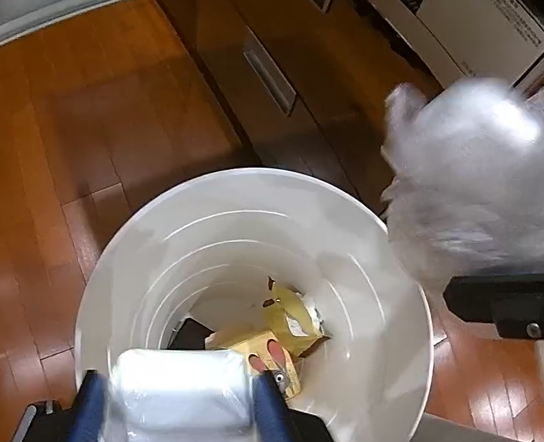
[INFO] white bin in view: Yes
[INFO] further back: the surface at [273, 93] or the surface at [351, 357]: The surface at [273, 93]
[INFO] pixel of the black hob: Not in frame
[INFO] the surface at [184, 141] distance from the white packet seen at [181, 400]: 83 cm
